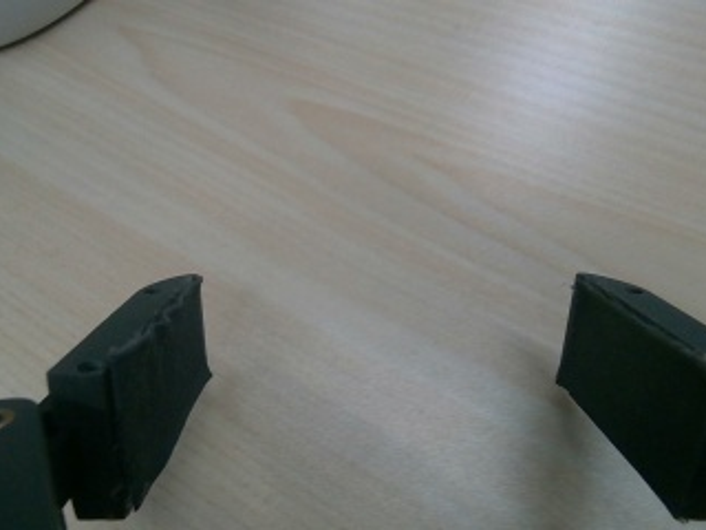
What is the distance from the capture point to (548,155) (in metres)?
0.15

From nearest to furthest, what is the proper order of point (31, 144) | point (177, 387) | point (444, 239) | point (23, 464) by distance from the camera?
1. point (23, 464)
2. point (177, 387)
3. point (444, 239)
4. point (31, 144)

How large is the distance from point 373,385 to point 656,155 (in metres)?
0.11

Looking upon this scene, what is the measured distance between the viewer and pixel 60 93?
165 mm

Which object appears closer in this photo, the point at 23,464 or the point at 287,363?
the point at 23,464

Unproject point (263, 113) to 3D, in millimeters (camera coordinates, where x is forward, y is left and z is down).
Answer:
(157, 30, -50)

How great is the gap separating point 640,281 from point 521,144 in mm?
53

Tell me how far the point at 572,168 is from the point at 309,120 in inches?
3.23

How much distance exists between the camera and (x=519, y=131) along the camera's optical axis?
0.497 ft

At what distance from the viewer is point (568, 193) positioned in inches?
5.47

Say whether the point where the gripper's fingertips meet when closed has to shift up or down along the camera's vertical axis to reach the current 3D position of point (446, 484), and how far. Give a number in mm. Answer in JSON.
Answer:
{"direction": "down", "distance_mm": 40}

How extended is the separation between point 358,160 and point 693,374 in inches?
4.11

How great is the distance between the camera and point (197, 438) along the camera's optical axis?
0.347 ft

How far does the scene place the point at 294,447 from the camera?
105 millimetres

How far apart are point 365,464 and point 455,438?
0.02m

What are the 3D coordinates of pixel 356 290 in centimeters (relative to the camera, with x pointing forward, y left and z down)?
(12.4, -0.1, 0.7)

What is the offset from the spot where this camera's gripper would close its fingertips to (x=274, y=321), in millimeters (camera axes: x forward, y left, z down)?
(7, 25, 8)

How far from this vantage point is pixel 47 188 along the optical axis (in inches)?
5.63

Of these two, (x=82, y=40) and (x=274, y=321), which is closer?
(x=274, y=321)

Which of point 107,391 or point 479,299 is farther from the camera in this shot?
point 479,299

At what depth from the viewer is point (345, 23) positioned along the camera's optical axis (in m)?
0.18

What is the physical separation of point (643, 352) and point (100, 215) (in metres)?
0.14

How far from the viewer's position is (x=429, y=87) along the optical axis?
0.16 m

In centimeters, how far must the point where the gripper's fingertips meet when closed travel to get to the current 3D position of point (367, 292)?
1.1

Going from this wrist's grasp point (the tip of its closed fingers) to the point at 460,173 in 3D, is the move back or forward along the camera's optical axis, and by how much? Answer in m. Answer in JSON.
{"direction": "forward", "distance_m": 0.031}

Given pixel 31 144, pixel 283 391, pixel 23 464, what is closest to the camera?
pixel 23 464

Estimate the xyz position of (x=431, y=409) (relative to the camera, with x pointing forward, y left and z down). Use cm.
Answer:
(10.9, -1.8, 3.3)
